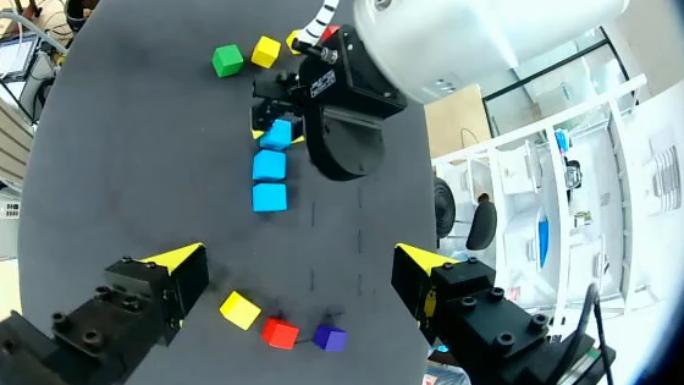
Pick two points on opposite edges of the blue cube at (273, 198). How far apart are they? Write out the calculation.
Physical span ≈ 3.8 cm
Edge pixels: (253, 198), (286, 198)
Span in the image = 286 - 253 = 33 px
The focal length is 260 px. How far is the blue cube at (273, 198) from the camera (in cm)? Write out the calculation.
Depth = focal length * physical span / span in the image = 260 * 3.8 / 33 = 29.9 cm
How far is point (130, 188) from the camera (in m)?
0.234
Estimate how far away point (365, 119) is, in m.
0.194
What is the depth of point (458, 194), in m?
1.417
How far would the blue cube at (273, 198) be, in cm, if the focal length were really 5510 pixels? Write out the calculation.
Depth = focal length * physical span / span in the image = 5510 * 3.8 / 33 = 634.5 cm
